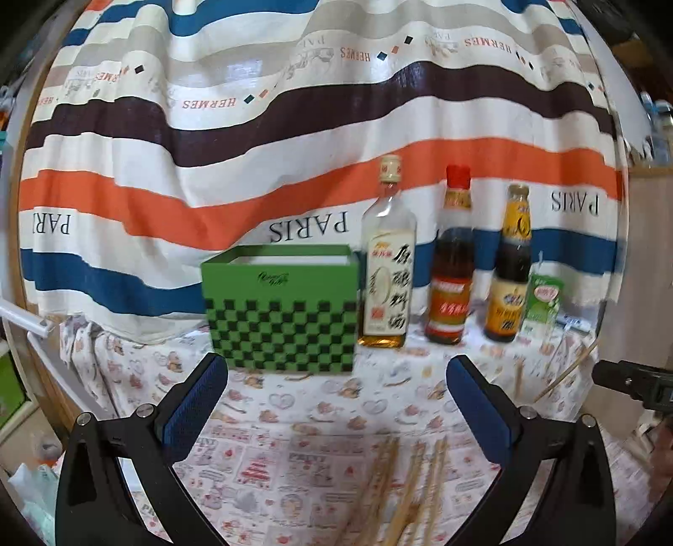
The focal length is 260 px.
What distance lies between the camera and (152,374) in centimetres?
32.5

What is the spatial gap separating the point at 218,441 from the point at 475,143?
0.602 m

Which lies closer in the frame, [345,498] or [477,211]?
[345,498]

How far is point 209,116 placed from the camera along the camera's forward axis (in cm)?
29.7

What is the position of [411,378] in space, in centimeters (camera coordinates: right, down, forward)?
(10.6, 13.6, 32.8)

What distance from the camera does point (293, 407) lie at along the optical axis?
0.334m

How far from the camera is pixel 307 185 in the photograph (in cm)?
33.9

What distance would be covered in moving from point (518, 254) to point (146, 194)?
522 millimetres

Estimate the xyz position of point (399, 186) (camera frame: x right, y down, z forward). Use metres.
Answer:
(0.088, -0.128, 0.329)

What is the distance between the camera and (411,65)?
266 millimetres

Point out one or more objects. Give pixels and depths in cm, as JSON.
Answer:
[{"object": "green checkered box", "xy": [282, 307], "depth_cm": 27.1}]

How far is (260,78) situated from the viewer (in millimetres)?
288

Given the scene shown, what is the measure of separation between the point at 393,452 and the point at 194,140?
0.545 meters

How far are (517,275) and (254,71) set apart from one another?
498mm

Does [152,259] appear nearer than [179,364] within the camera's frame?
Yes

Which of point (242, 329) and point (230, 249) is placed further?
point (230, 249)

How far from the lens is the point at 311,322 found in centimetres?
27.7

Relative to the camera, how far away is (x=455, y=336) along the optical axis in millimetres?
343
